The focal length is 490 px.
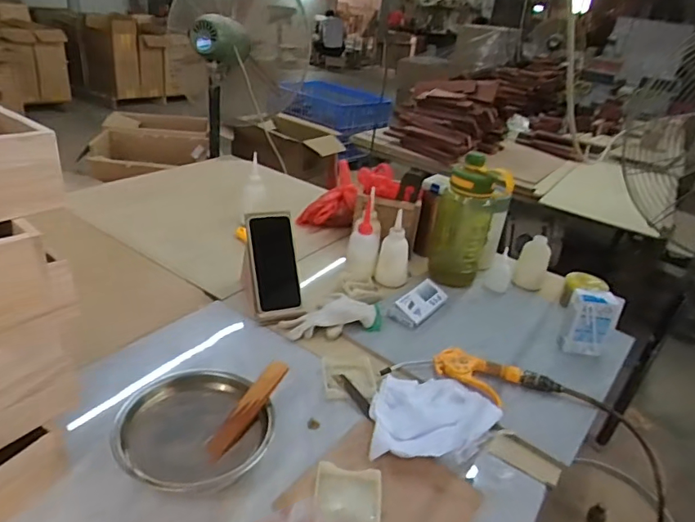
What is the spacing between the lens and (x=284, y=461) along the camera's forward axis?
62.1 cm

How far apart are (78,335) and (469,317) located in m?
0.698

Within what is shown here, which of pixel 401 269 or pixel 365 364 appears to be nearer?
pixel 365 364

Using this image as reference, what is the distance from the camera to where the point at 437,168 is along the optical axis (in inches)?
87.45

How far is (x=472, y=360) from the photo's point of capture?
78.6cm

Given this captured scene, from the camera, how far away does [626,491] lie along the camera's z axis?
3.903 ft

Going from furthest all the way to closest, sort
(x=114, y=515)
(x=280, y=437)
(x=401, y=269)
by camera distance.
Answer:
(x=401, y=269), (x=280, y=437), (x=114, y=515)

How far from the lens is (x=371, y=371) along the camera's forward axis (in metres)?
0.756

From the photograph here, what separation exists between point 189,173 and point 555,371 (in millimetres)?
1079

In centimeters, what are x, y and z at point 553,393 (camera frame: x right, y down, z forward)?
(32.1, 20.5, 76.9)

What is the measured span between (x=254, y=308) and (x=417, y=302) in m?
0.298

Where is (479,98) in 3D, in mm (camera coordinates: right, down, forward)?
(569, -700, 2134)

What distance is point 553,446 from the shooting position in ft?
2.435

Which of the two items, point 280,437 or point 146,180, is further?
point 146,180

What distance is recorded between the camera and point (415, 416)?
657 mm

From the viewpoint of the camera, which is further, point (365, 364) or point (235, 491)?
point (365, 364)

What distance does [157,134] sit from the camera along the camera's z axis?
2.417m

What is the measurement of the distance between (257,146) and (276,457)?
2033 millimetres

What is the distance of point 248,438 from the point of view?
588 millimetres

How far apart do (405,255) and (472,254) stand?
14.1 cm

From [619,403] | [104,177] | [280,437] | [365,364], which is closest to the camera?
[280,437]

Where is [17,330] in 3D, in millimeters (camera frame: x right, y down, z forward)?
(-309, 65, 463)

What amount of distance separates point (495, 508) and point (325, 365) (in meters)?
0.305
